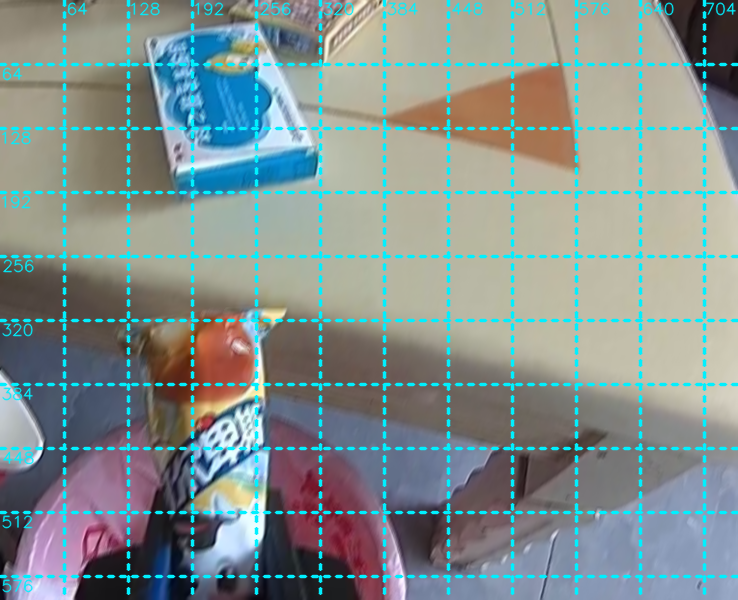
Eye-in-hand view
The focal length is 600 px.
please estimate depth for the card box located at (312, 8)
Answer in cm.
30.1 cm
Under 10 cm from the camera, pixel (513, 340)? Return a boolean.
False
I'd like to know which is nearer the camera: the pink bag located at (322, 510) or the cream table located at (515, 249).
The cream table
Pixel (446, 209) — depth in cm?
25.6 cm
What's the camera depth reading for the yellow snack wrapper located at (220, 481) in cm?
9.9 cm
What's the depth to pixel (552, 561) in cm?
61.8 cm
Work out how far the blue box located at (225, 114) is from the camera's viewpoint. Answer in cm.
24.0 cm
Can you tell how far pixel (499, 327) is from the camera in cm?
22.7 cm
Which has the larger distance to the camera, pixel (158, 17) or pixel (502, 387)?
Pixel (158, 17)
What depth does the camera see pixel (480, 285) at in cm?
23.6 cm
